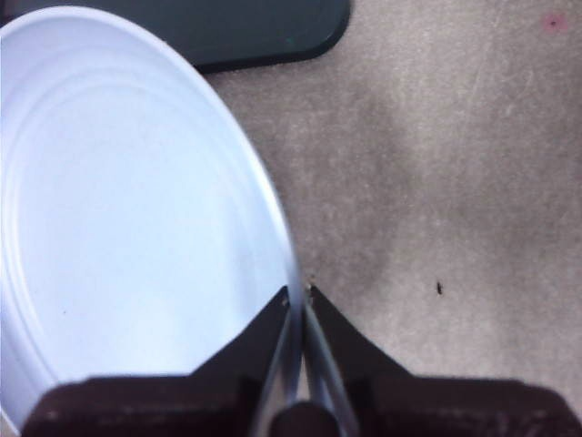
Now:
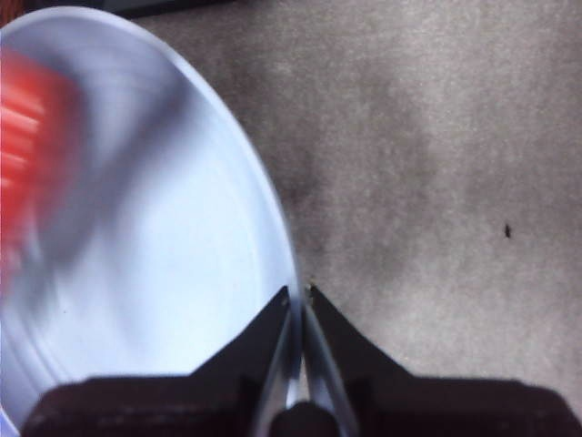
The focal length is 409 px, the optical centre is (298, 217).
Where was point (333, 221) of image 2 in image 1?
hidden
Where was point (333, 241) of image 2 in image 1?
hidden
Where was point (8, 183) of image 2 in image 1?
out of view
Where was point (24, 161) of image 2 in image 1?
out of view
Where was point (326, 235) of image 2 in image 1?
hidden
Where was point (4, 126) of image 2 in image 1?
out of view
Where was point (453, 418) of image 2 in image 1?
on the gripper
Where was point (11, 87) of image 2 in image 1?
out of view
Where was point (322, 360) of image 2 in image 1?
on the gripper
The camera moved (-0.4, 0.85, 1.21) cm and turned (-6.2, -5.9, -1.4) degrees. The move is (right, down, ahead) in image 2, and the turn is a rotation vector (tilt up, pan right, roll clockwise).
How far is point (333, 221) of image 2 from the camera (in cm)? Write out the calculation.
Same point in image 1: hidden, so can't triangulate
Depth by eye ≈ 20.4 cm
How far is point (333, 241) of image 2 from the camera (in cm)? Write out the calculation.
Same point in image 1: hidden, so can't triangulate
Depth by eye ≈ 20.4 cm
